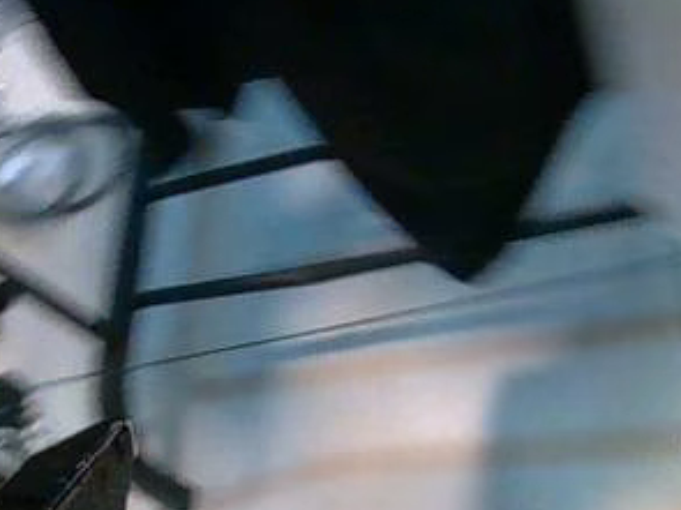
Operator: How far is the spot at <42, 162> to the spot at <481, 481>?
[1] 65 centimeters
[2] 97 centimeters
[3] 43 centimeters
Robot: 1
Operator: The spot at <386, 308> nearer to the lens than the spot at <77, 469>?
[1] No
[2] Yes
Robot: 1
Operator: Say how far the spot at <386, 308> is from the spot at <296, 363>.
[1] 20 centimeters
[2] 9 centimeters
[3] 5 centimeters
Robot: 2
